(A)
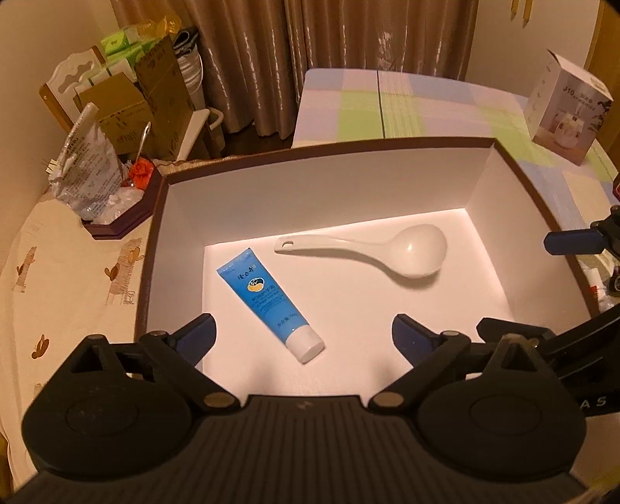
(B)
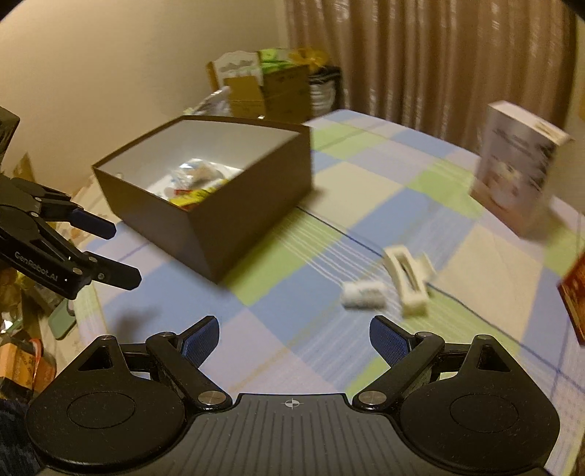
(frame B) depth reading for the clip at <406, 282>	28.7 centimetres
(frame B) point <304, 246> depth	37.6 centimetres
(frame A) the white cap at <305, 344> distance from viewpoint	23.8 centimetres
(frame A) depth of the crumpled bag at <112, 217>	69.2 centimetres
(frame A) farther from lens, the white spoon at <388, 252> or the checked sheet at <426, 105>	The checked sheet
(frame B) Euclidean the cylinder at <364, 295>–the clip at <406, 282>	5.2 centimetres
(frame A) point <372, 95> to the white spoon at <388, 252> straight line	36.1 centimetres
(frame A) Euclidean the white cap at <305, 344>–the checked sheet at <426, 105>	49.0 centimetres
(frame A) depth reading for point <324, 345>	25.0 centimetres
